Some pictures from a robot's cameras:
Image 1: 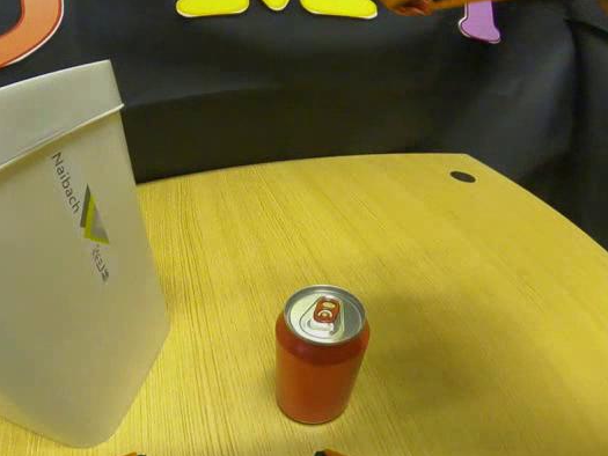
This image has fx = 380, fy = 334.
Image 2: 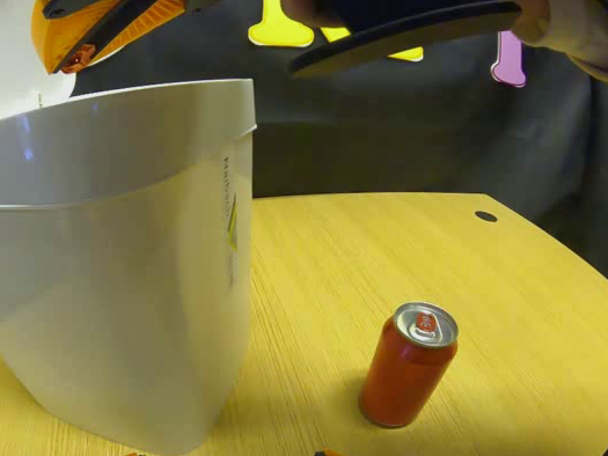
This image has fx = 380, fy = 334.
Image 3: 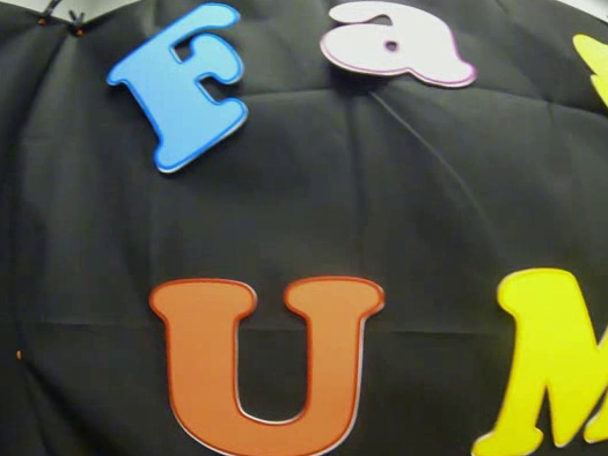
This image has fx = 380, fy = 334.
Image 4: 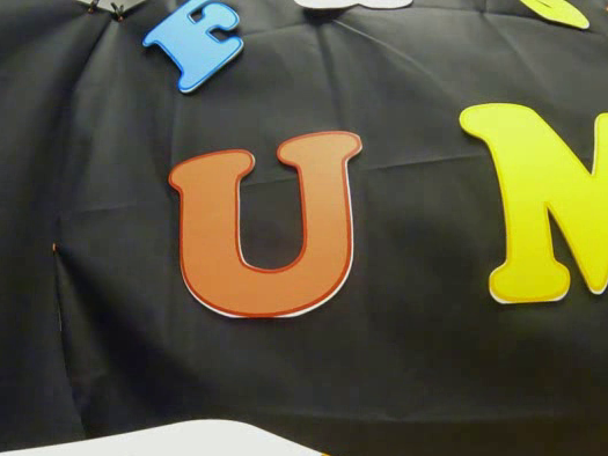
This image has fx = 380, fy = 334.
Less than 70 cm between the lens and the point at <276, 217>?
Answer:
yep
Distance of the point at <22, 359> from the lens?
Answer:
approx. 48.2 cm
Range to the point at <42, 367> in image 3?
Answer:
approx. 45.4 cm
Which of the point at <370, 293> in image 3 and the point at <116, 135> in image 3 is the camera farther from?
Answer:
the point at <116, 135> in image 3
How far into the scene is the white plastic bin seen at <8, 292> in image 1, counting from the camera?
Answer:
approx. 13.6 cm
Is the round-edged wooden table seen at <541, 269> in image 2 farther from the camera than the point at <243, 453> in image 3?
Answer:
yep
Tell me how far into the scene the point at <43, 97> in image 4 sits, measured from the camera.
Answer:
approx. 65.5 cm
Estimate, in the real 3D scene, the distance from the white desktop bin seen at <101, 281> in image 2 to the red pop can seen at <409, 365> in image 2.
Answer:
approx. 20.6 cm
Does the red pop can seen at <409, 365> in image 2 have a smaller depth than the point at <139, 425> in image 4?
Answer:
yep
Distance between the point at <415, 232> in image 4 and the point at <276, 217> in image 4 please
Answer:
approx. 19.0 cm
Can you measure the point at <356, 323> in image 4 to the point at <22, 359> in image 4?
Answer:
approx. 58.1 cm
